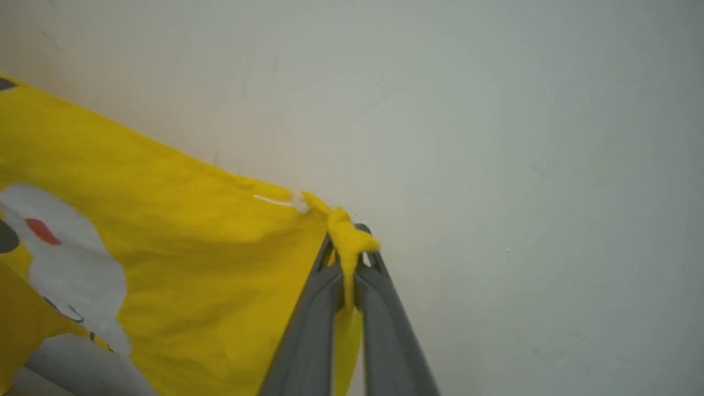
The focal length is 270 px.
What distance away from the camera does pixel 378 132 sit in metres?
0.153

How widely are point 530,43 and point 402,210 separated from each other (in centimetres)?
11.0

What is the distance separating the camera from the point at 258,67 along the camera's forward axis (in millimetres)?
153

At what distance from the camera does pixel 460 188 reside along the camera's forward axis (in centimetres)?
15.7

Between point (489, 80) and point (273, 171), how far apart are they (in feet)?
0.439

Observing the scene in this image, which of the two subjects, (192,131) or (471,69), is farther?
(192,131)

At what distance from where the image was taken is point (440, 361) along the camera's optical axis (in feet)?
0.691

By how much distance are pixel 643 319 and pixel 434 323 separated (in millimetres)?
137

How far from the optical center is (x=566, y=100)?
13.4cm

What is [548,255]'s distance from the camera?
0.163m

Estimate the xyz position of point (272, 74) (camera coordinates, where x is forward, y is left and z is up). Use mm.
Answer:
(153, 44, 70)

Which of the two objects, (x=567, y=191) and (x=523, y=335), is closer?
(x=567, y=191)

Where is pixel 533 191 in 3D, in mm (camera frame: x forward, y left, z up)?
(151, -104, 3)

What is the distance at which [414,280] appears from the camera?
186mm

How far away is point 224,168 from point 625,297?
0.273 metres

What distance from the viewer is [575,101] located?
13.4 centimetres
